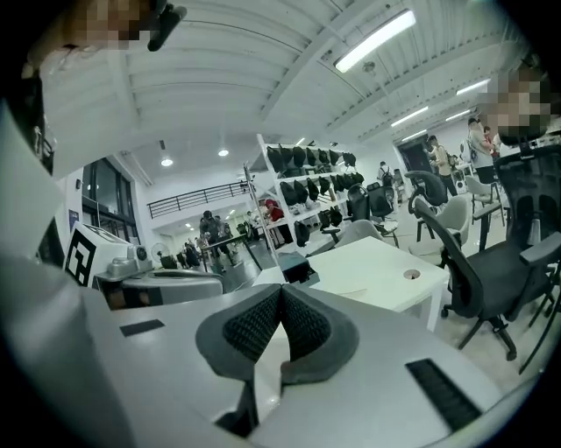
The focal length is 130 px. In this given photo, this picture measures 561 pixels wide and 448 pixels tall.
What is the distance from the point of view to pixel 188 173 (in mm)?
5955

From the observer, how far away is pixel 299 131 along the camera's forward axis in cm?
287.0

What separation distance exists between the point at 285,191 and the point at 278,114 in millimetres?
1963

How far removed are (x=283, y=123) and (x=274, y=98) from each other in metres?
0.91

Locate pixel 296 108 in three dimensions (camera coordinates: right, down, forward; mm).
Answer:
(298, -2197, 2151)

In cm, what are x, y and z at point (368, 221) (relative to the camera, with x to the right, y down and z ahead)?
(86.0, 0.9, 118.2)

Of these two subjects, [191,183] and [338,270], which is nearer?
[338,270]

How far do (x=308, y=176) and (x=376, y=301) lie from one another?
1500mm

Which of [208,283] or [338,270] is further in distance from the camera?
[338,270]

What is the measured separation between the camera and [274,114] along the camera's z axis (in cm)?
214.0

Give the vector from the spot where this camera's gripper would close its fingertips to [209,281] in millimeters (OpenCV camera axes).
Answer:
(-60, 4, 3)

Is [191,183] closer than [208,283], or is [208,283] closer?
[208,283]

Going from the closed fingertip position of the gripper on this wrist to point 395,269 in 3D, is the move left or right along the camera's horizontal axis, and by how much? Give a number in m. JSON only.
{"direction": "right", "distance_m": 0.446}

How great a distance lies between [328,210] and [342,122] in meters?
2.68

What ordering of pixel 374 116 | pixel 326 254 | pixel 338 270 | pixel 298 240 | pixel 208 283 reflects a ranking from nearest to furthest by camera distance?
pixel 208 283, pixel 338 270, pixel 326 254, pixel 298 240, pixel 374 116

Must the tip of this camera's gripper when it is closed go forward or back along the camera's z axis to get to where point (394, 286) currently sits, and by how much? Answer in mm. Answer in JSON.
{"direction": "forward", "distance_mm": 222}

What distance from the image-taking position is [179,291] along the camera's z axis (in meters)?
0.09

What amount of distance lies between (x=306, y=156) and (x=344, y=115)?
2.34 metres

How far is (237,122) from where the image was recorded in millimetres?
2015

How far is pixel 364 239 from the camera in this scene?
81.3 centimetres

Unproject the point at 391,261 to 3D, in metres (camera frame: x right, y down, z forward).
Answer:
(0.471, 0.174, 0.465)

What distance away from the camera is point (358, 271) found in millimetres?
509

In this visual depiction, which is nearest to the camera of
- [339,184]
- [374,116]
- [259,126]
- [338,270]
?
[338,270]

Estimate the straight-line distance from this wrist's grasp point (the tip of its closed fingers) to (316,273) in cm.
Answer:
51.6

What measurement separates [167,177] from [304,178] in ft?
24.05

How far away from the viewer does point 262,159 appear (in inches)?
62.84

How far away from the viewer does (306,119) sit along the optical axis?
2.55 m
